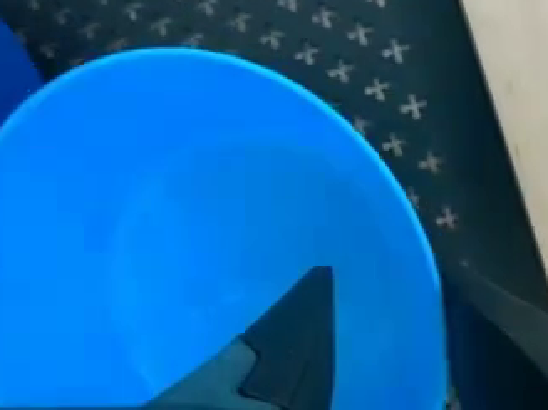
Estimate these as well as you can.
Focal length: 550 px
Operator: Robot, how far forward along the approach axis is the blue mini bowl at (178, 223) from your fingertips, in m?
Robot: 0.044
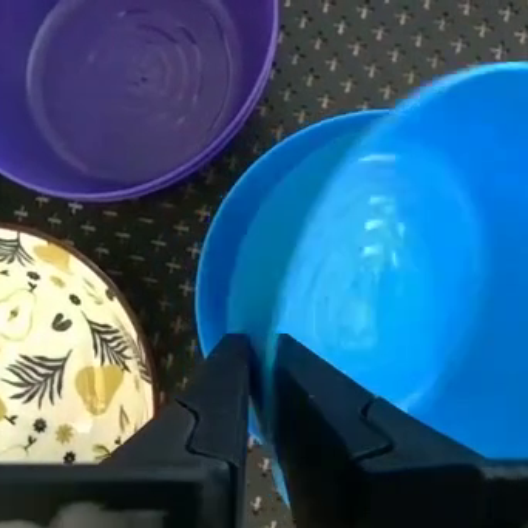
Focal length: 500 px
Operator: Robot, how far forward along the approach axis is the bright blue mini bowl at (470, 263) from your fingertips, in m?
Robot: 0.049
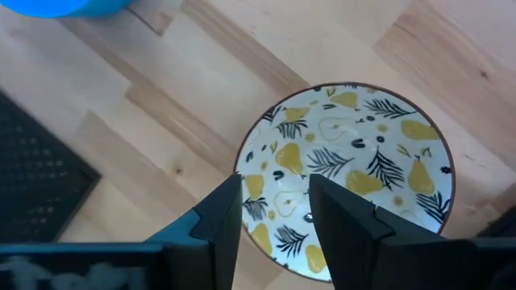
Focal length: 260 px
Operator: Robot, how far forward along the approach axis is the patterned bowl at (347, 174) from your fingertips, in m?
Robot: 0.070
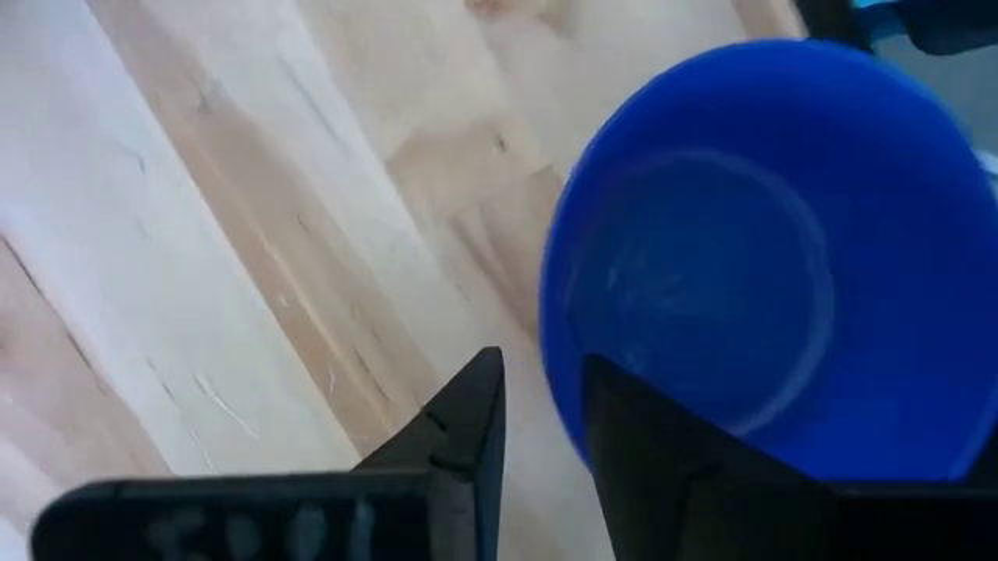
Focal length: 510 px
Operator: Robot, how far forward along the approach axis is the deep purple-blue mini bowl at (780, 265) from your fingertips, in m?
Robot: 0.056
